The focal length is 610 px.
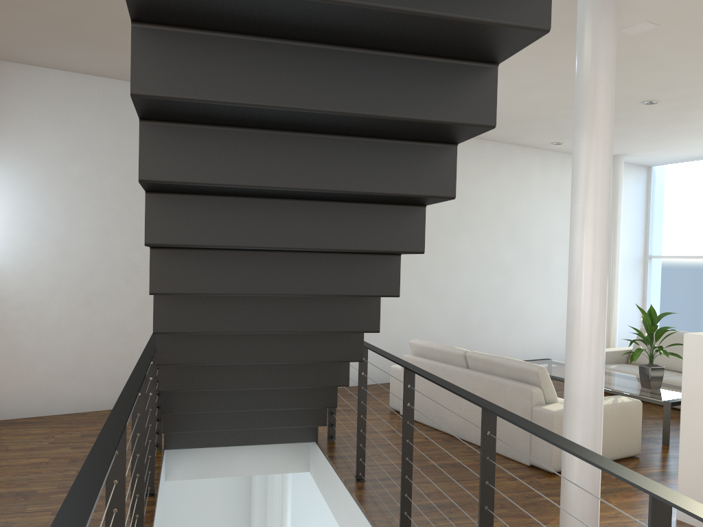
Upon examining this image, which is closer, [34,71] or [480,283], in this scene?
[34,71]

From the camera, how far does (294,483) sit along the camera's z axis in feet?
17.0

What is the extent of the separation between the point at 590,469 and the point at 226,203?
1700 mm

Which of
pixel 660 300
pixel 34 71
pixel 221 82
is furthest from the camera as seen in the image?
pixel 660 300

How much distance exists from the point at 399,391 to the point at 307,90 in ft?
11.0

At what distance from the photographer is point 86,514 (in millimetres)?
982

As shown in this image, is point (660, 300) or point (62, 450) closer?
point (62, 450)

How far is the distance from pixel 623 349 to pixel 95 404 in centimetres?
470

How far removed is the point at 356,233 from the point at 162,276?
697 mm

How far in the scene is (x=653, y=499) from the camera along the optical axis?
45.0 inches

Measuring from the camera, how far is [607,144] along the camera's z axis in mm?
2328

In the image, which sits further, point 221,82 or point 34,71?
point 34,71

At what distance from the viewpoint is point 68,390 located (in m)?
4.32

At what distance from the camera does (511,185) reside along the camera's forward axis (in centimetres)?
642

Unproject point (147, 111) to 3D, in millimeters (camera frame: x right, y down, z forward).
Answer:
(-513, -423, 1534)

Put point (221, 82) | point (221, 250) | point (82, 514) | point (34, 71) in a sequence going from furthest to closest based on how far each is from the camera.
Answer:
point (34, 71)
point (221, 250)
point (221, 82)
point (82, 514)

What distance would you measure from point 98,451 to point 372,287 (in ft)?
4.07

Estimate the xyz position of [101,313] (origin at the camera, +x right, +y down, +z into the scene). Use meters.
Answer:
(-1.81, 0.25, 4.41)

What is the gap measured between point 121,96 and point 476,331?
12.9 feet

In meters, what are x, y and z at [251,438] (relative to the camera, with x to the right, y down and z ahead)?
(-0.61, 0.96, 3.69)

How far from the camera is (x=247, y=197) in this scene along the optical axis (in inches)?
76.4

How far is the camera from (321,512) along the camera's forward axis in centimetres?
534

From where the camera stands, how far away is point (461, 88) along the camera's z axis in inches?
62.7
